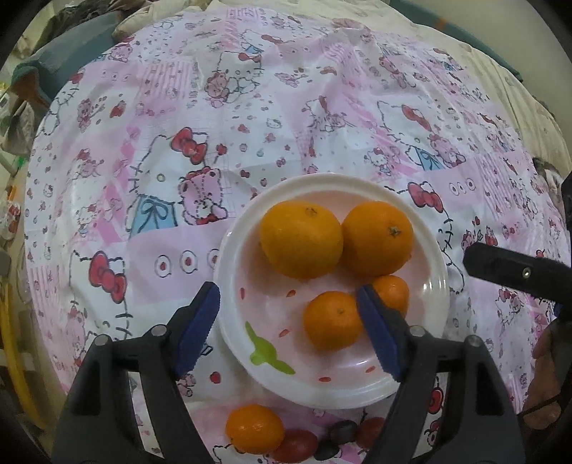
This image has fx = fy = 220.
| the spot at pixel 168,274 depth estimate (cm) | 15.2 |
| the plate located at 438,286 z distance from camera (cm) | 15.9 |
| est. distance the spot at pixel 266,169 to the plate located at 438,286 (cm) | 19.2 |
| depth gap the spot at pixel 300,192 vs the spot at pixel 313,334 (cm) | 5.6 |
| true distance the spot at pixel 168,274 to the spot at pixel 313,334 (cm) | 11.8 |
